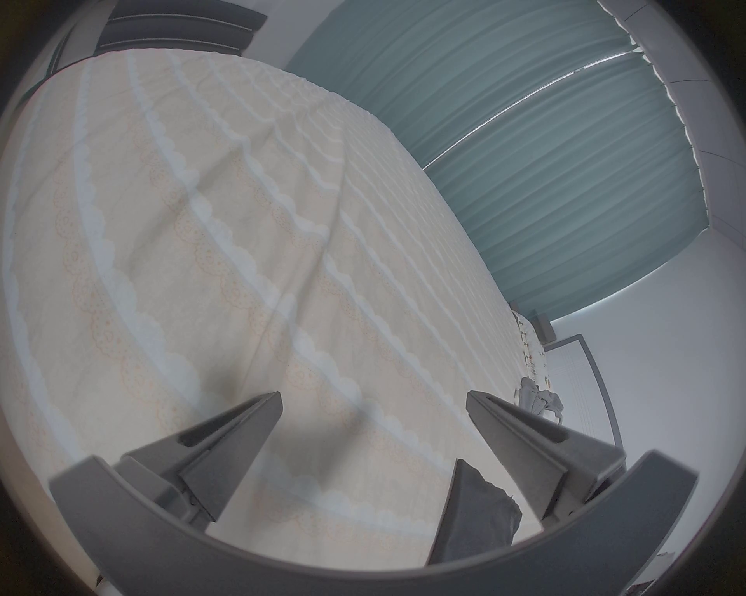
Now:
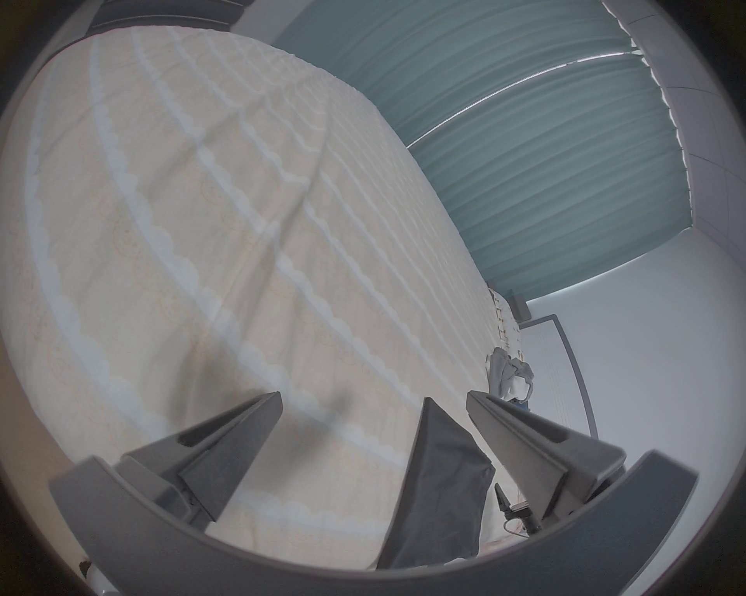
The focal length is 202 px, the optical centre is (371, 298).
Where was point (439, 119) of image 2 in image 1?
[453, 139]
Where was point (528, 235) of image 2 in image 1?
[550, 252]
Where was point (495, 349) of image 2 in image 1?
[523, 380]
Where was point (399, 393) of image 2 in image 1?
[432, 464]
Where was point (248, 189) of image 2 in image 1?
[255, 248]
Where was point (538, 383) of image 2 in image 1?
[566, 413]
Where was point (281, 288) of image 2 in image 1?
[301, 377]
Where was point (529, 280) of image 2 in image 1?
[553, 299]
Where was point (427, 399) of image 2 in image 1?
[459, 462]
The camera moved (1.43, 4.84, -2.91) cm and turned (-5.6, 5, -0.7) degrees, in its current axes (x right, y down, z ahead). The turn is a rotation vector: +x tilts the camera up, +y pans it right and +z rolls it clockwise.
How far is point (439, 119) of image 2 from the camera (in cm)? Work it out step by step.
Match in image 1: (453, 139)
Lens distortion: too large to triangulate
Depth by eye ≈ 107.8 cm
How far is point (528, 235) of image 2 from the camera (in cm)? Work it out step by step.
Match in image 1: (550, 252)
Lens distortion: too large to triangulate
Depth by eye ≈ 132.2 cm
